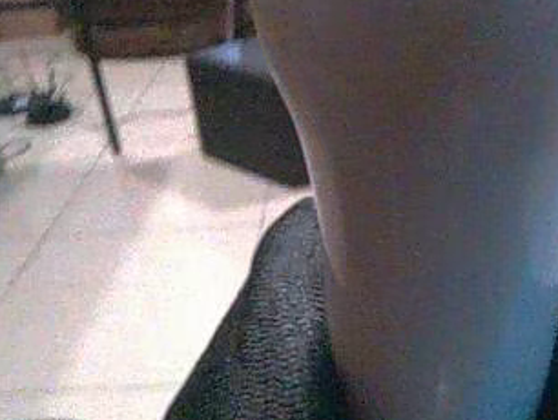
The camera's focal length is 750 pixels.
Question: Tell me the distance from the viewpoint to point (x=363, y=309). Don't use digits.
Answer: Fifty-eight millimetres

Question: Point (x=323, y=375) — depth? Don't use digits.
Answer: Sixty-two millimetres

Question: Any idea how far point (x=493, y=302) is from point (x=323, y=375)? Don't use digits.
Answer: Sixteen millimetres

